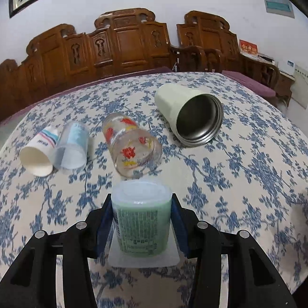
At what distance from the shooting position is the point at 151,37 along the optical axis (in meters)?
0.966

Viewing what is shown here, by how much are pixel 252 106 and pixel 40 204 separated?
574 mm

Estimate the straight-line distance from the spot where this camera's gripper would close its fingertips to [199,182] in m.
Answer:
0.096

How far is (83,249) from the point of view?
0.187ft

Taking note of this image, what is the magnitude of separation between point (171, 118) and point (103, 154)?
4.97 inches

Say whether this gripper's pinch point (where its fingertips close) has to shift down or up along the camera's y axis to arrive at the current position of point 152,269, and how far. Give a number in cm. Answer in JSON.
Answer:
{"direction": "down", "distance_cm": 7.7}

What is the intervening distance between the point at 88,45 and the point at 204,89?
109.8 centimetres

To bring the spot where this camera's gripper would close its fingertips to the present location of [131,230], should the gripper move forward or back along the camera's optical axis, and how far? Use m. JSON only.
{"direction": "back", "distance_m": 0.035}

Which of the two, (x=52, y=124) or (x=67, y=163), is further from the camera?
(x=52, y=124)

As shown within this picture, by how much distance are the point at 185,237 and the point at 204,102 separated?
215mm

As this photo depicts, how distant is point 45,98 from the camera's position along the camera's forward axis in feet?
3.291

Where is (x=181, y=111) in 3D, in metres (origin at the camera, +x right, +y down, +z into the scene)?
(0.048, -0.072, 0.240)

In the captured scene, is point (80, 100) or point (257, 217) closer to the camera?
point (257, 217)

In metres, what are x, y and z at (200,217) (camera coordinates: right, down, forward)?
(0.056, 0.074, 0.155)

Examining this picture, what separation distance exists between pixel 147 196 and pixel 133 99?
353mm

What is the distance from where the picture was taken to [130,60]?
3.429 feet

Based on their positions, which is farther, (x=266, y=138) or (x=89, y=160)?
(x=266, y=138)

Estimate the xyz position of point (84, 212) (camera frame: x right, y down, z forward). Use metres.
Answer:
(-0.089, 0.076, 0.163)

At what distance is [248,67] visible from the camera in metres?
1.060

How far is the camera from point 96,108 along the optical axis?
376mm

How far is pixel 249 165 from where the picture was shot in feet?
0.670

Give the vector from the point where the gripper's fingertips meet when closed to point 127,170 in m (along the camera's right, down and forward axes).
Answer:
(-0.028, -0.017, 0.080)

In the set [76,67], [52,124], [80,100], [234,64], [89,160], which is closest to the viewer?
[89,160]

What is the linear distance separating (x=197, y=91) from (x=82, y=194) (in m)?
0.223

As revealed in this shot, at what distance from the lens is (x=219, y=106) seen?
0.210 meters

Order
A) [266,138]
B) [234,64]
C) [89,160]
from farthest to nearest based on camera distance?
[234,64]
[266,138]
[89,160]

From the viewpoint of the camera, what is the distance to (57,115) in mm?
384
